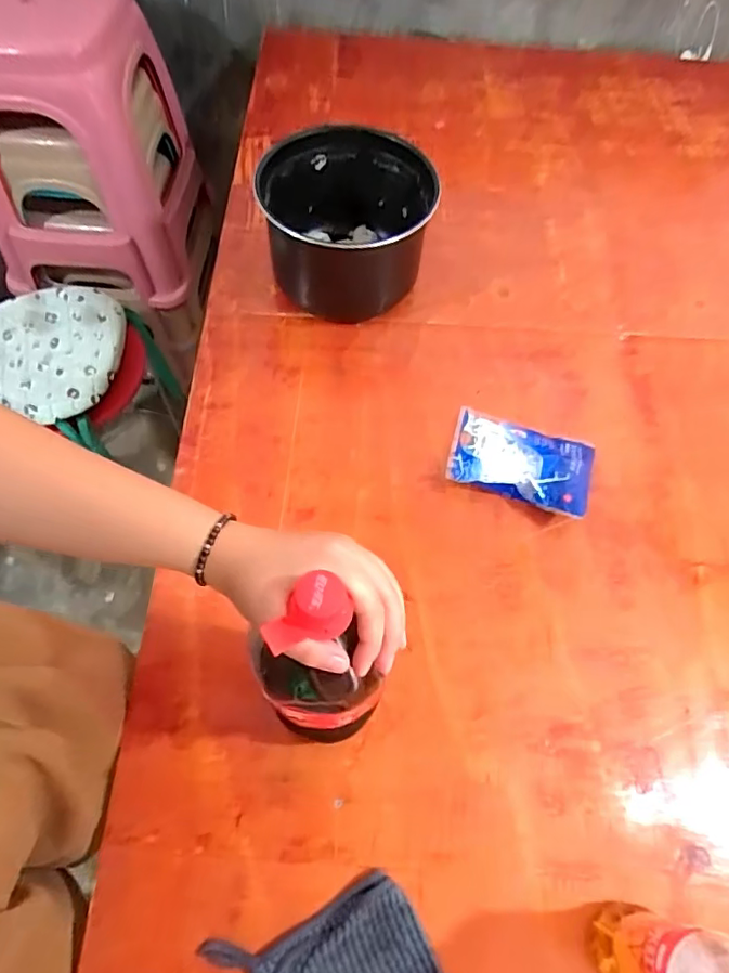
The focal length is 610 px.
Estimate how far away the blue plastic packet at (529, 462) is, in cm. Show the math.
Edge pixels: (452, 443), (590, 484)
True span: about 18.0 cm
Span in pixels = sqrt((590 - 452)^2 + (484 - 443)^2) = 144 px
Depth = focal length * true span / span in pixels = 610 * 18.0 / 144 = 76.2 cm
